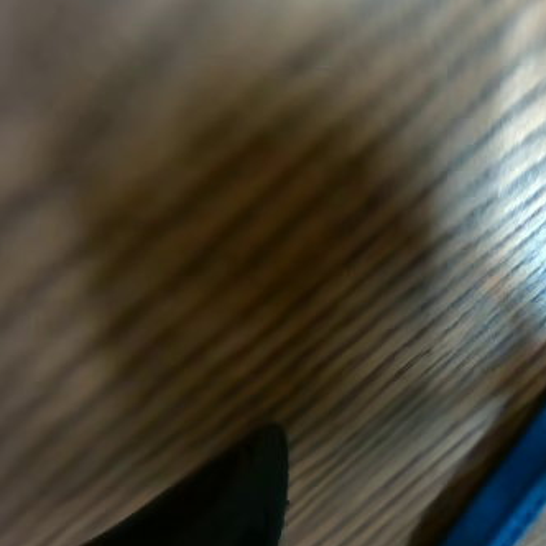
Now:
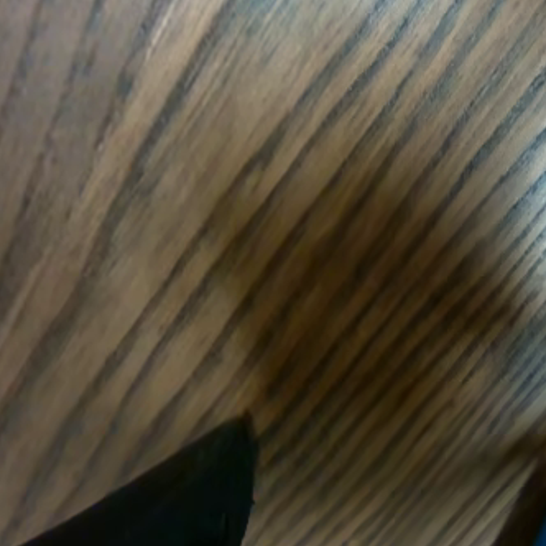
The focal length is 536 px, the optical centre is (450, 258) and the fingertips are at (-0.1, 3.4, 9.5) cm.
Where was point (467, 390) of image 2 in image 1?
[449, 340]
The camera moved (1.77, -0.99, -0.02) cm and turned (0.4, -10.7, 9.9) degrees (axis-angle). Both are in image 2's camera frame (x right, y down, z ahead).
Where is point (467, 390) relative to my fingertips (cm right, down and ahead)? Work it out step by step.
Same point in image 1: (449, 340)
Lens distortion: small
With the camera's turn undone = (449, 340) rotated by (-0.4, 10.7, -9.9) degrees = (565, 336)
Disparity in x = 565 - 467 = 98 px
Pixels from centre = 565 - 450 = 115 px
Depth = (focal length * move right - pixels from centre * move ahead) / disparity = (536 * 1.77 - 115 * (-0.02)) / 98 = (948.72 - (-2.3)) / 98 = 951.02 / 98 = 9.7 cm
Right of the camera = (x - centre x) * depth / focal length = (467 - 450) * 9.7 / 536 = 0.3 cm
Down from the camera = (y - centre y) * depth / focal length = (390 - 258) * 9.7 / 536 = 2.4 cm
Offset = (right, down, depth) - fingertips = (0.3, 2.4, 9.7) - (-0.1, 3.4, 9.5) = (0.4, -1.0, 0.2) cm
Is that point where the fingertips would close? maybe
